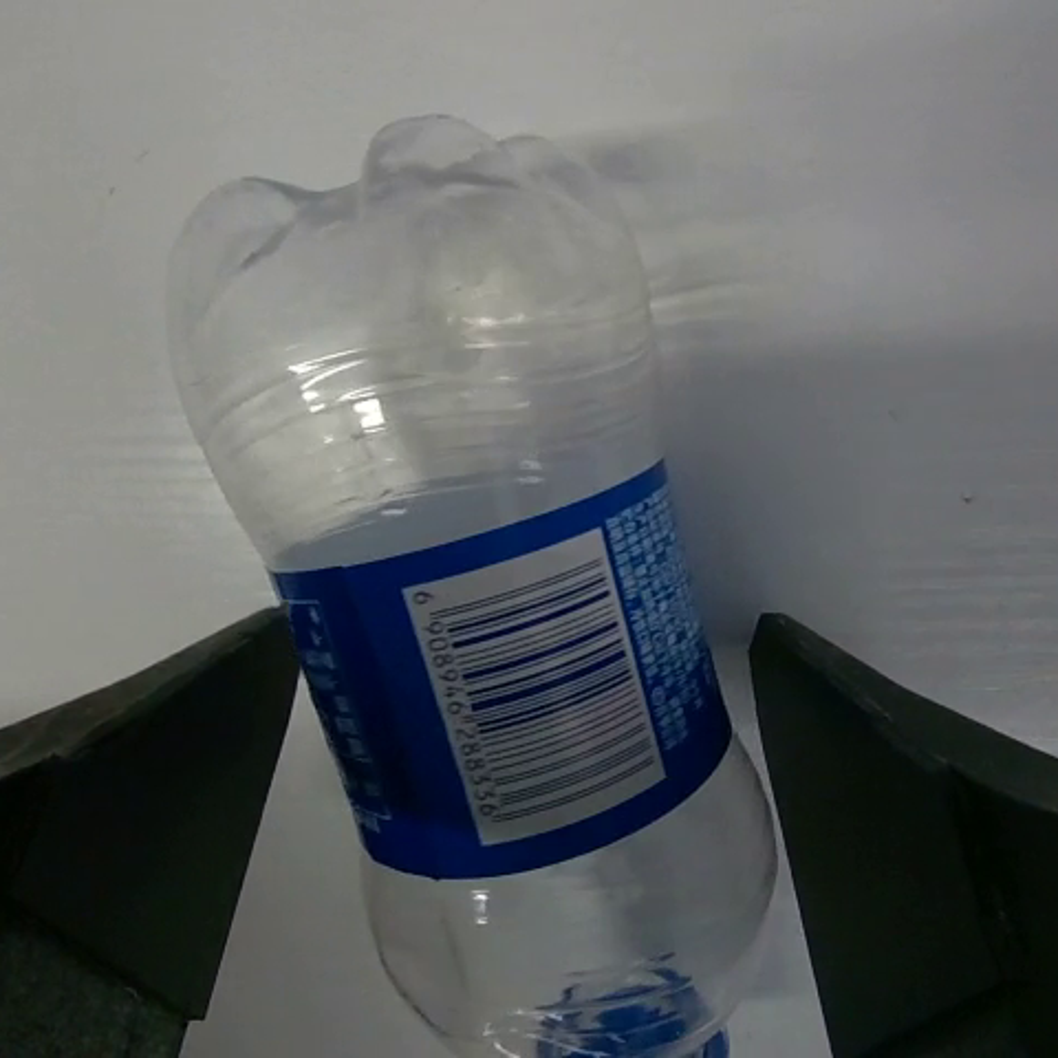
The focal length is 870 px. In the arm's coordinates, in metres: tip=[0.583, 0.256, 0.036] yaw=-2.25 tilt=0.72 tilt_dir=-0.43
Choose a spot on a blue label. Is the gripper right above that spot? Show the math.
Blue label: at (494, 664)
Spot straight below the gripper: (521, 633)
Offset right in the picture ≈ 0.007 m, after correcting for the viewing angle (in raw pixels, the point is left of the landing spot)
Offset up in the picture ≈ 0.008 m, after correcting for the viewing angle (in raw pixels, the point is below the landing spot)
Picture right, in the arm's axes = (cos(yaw), sin(yaw)) = (cos(-2.25), sin(-2.25)) = (-0.628, -0.778)
Picture up, in the arm's axes = (-sin(yaw), cos(yaw)) = (0.778, -0.628)
Move = offset right · picture right + offset up · picture up = 0.007 · (-0.628, -0.778) + 0.008 · (0.778, -0.628) = (0.002, -0.010) m
Goal = tip + move = (0.583, 0.256) + (0.002, -0.010) = (0.585, 0.246) m
Length of the move = √(0.002² + (-0.010)²) = 0.010 m
Lined up (within 0.02 m)? 0.010 < 0.02, so yes
